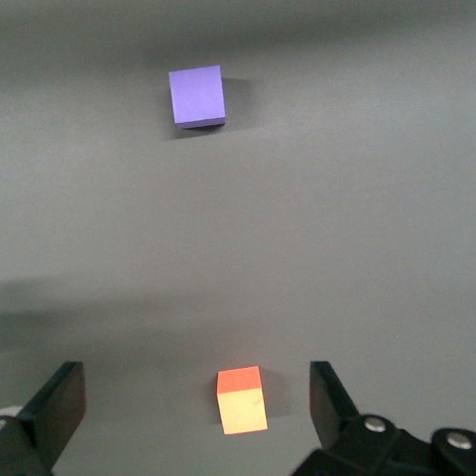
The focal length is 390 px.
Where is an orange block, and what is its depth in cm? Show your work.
Position in the image: (241, 399)
Opposite edges: (217, 404), (264, 397)
Apparent size = sqrt((264 - 217)^2 + (404 - 397)^2) = 48 px
True size: about 6.4 cm
Depth = focal length * true size / apparent size = 390 * 6.4 / 48 = 52.0 cm
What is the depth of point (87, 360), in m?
0.580
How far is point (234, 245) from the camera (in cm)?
54.0
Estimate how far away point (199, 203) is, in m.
0.532
